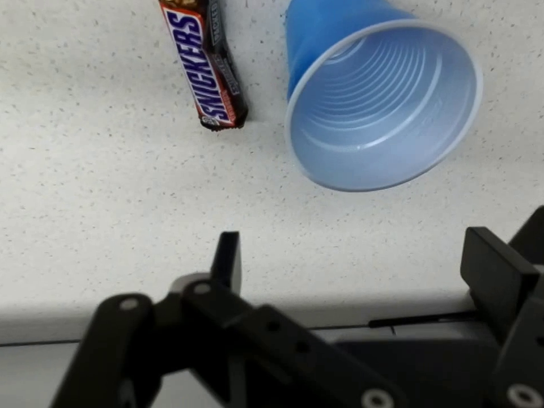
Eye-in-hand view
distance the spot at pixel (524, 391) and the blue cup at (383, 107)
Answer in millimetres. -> 194 mm
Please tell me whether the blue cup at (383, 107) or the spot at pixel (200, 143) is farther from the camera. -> The spot at pixel (200, 143)
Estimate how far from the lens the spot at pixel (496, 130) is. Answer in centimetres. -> 36.1 cm
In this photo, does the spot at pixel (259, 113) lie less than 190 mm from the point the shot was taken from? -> No
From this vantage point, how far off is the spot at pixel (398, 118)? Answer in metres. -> 0.237 m
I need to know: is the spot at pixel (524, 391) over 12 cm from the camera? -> No
